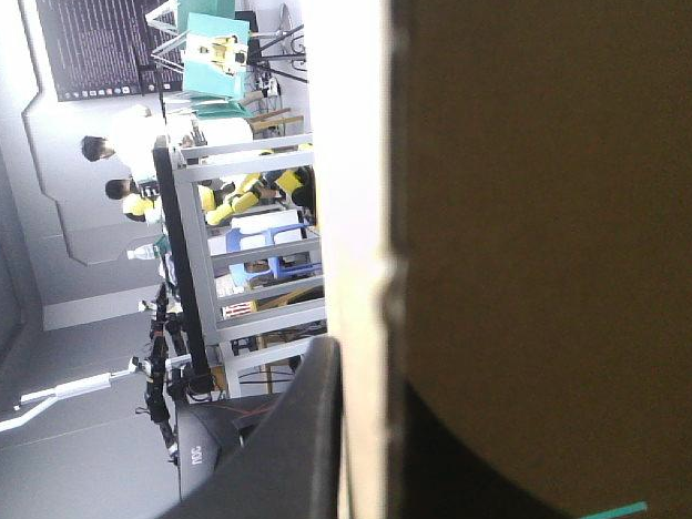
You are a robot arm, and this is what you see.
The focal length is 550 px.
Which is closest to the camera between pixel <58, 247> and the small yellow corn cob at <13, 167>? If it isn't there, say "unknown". unknown
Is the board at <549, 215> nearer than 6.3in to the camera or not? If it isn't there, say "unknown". yes
